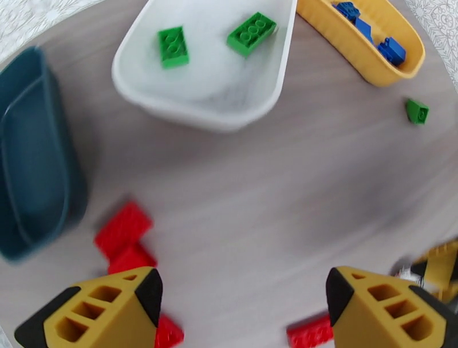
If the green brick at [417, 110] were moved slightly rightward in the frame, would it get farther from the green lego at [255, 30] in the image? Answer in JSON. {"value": "yes"}
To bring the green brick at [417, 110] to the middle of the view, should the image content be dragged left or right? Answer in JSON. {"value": "left"}
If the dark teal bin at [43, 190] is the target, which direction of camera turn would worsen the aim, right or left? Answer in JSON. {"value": "right"}
